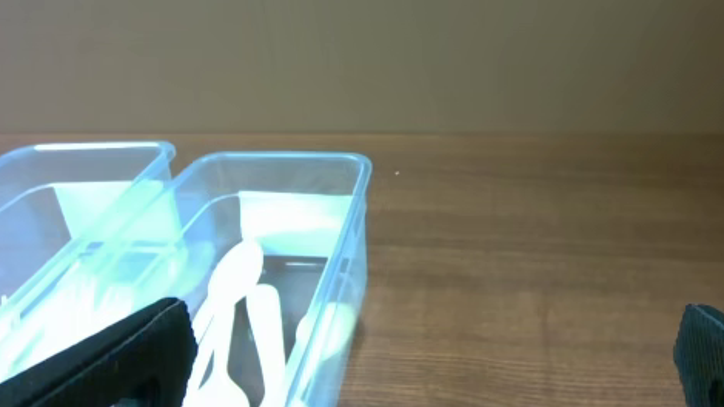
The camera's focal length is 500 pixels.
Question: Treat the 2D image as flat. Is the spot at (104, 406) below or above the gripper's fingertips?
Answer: Below.

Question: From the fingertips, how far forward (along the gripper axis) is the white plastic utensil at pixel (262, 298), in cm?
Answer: 19.7 centimetres.

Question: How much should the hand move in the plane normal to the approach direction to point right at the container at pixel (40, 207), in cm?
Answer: 31.5 centimetres left / 13.9 centimetres down.

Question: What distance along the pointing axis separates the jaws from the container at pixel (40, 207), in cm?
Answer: 26.3 centimetres.

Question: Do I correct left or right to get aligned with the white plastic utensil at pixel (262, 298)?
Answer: Left.

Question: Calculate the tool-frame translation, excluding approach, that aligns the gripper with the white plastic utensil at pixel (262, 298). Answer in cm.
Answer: 12.1 centimetres left / 17.1 centimetres down.

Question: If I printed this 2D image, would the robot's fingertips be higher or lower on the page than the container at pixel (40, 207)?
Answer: Lower.

